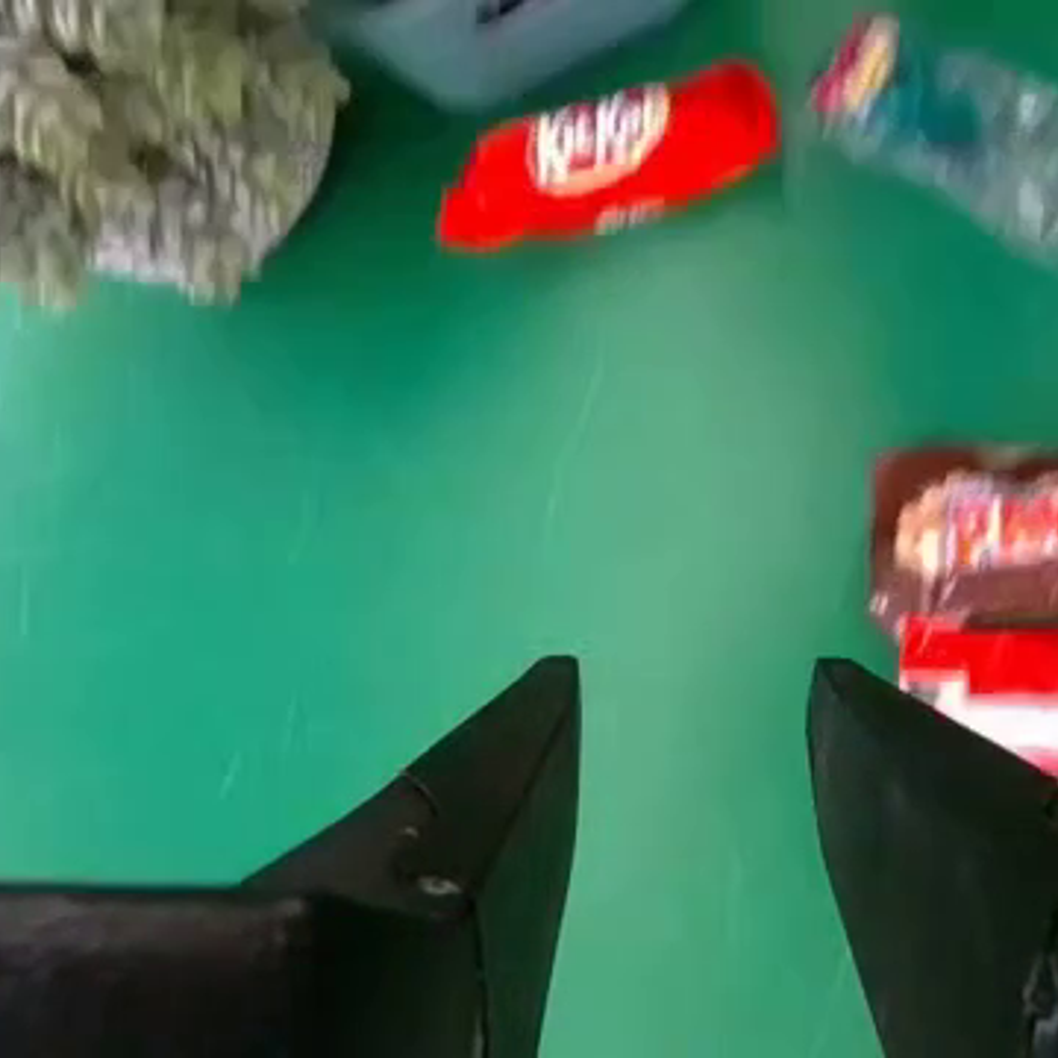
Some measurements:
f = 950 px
- Looking through the camera, how would the blue basket at (474, 48) have to move, left/right, up/down and forward/back, to end up at the red candy at (580, 171)? (in cm) Count left and up and forward as positive. Format: JSON
- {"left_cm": -2.4, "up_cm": -2.8, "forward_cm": 0.1}
- Does the width of the red candy at (580, 171) fall short of 1.2 centimeters? Format: JSON
- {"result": false}
